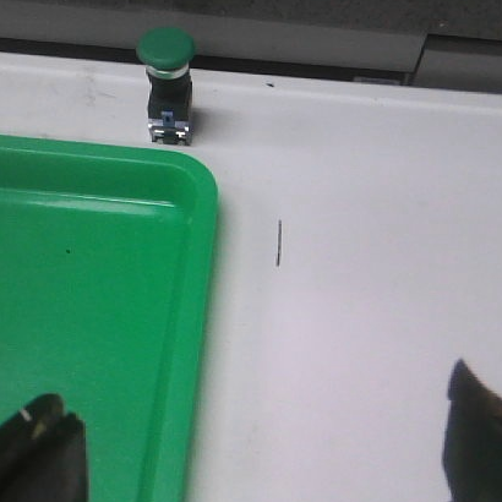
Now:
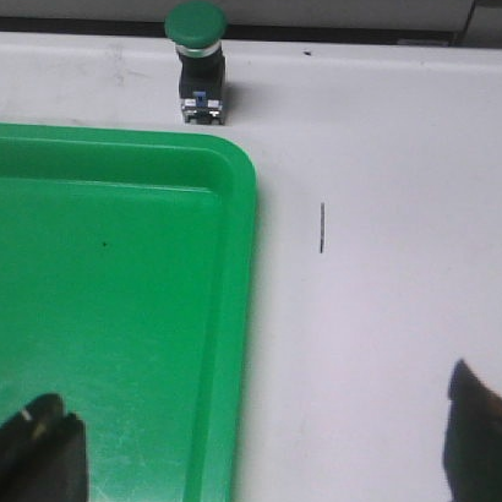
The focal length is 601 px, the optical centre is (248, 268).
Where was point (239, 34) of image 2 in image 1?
[205, 65]
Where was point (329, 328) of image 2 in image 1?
[284, 336]
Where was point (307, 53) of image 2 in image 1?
[270, 85]
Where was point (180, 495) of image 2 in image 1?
[133, 492]
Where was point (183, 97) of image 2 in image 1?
[151, 117]
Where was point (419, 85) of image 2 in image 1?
[372, 118]
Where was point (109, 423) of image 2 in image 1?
hidden
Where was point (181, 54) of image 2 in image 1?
[151, 75]
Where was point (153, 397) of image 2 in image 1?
[110, 397]
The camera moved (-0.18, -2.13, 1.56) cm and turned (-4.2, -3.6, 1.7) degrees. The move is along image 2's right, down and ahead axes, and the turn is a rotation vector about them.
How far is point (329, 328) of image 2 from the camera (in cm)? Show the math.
In image 1: (284, 336)
Lens distortion: small
Corrected for the turn = (284, 336) rotated by (4.2, 3.6, -1.7) degrees = (323, 290)
Shift in y = 290 - 328 = -38 px
Pixels from centre = 290 - 268 = 22 px
Depth = (focal length · move down - pixels from centre · move ahead) / shift = (601 · (-2.13) - 22 · 1.56) / (-38) = (-1280.13 - 34.32) / (-38) = -1314.45 / (-38) = 34.6 cm
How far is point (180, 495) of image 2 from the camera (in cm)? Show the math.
In image 1: (133, 492)
Lens distortion: small
Corrected for the turn = (133, 492) rotated by (4.2, 3.6, -1.7) degrees = (180, 444)
Shift in y = 444 - 495 = -51 px
Pixels from centre = 444 - 268 = 176 px
Depth = (focal length · move down - pixels from centre · move ahead) / shift = (601 · (-2.13) - 176 · 1.56) / (-51) = (-1280.13 - 274.56) / (-51) = -1554.69 / (-51) = 30.5 cm
